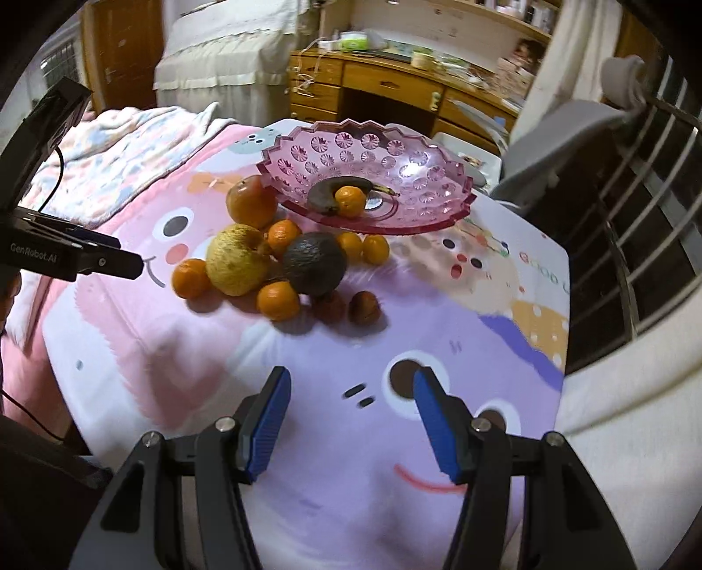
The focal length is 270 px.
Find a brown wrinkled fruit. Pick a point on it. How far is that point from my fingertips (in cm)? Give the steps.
Where the fingertips would meet: at (354, 375), depth ~ 12.9 cm
Brown wrinkled fruit: at (364, 307), depth ~ 24.8 cm
Forward = object depth - fingertip depth = 24.8 - 12.9 = 11.9 cm
Right of the fingertips ~ 1.0 cm
Down from the fingertips ~ -3.1 cm
Straight-line distance = sqrt(forward**2 + right**2 + down**2) = sqrt(11.9**2 + 1.0**2 + (-3.1)**2) = 12.3 cm
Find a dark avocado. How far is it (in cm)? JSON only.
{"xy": [313, 262], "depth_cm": 20.9}
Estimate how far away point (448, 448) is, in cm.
7.3
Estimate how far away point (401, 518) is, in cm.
17.3
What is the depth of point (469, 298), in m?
0.296
